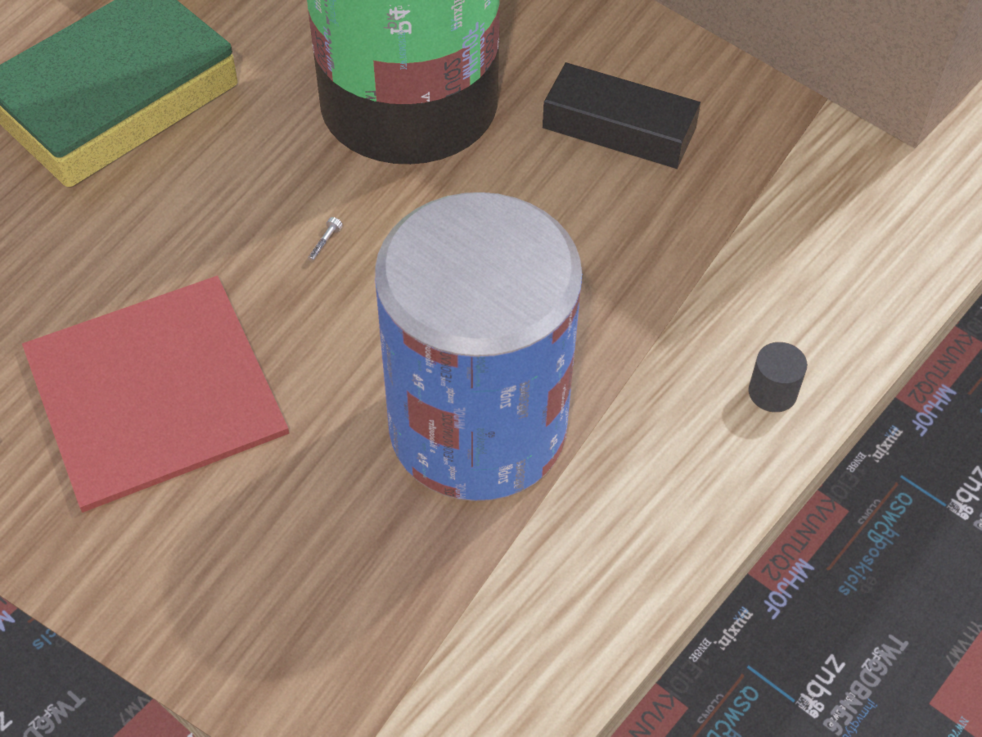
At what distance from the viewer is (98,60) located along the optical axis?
0.69m

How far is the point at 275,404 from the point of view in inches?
23.75

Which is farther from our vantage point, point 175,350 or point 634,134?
point 634,134

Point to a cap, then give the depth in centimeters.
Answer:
[777,377], 59.3 centimeters

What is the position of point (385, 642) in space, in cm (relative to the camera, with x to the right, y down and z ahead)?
(-4.0, 10.4, 54.8)

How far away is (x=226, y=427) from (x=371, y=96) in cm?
16.8

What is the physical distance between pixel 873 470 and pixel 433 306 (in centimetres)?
96.4

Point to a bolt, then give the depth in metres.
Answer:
(331, 228), 0.657 metres

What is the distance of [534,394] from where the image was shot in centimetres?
52.6

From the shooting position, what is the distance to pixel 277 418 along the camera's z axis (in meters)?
0.60

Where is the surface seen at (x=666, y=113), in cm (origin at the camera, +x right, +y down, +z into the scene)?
(8.3, -12.0, 68.0)

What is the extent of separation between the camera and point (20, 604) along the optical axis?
1.821ft

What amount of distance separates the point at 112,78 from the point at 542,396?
0.944 feet

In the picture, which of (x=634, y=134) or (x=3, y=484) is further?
(x=634, y=134)

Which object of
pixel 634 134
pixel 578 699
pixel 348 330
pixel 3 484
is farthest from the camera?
pixel 634 134

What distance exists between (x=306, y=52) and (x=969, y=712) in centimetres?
85.1

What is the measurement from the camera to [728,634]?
1279mm

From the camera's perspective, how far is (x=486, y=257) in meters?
0.51

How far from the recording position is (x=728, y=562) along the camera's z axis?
569 mm
